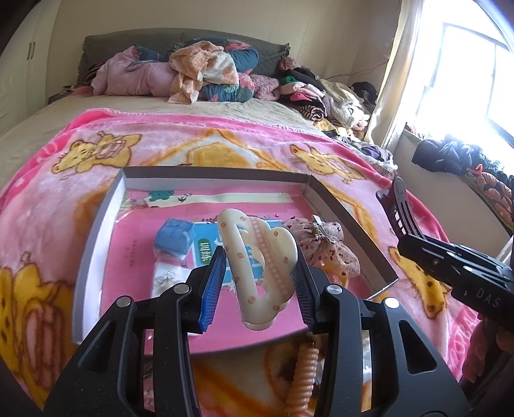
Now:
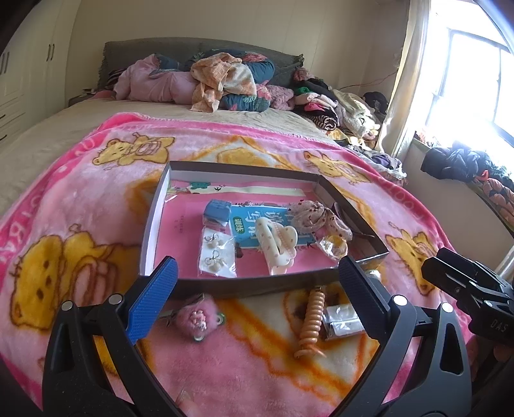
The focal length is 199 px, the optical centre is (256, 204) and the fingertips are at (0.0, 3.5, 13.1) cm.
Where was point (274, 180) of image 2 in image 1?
[253, 183]
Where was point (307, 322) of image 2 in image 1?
[296, 389]
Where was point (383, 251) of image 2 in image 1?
[392, 277]
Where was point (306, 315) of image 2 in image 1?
[295, 378]
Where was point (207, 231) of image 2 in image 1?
[160, 267]
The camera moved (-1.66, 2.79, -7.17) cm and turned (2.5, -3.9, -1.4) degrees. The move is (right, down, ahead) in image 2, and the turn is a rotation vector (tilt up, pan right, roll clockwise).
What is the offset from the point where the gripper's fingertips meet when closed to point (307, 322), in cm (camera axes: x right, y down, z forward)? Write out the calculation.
In image 1: (296, 389)
Lens distortion: too large to triangulate
Estimated depth ≈ 15.8 cm
Right of the camera ≈ 4.8 cm
Down from the camera ≈ 11.2 cm
Offset = (right, down, depth) - fingertips = (4.8, 11.2, 15.8) - (0.0, 3.5, 13.1) = (4.8, 7.7, 2.7) cm
If I closed now, would that point be between the fingertips? no
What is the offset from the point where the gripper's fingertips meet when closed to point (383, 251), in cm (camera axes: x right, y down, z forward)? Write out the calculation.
In image 1: (392, 277)
Lens distortion: too large to triangulate
Estimated depth ≈ 23.6 cm
Right of the camera ≈ 18.3 cm
Down from the camera ≈ 6.8 cm
Offset = (right, down, depth) - fingertips = (18.3, 6.8, 23.6) - (0.0, 3.5, 13.1) = (18.3, 3.3, 10.5) cm
If I closed now, would that point be between the fingertips? no
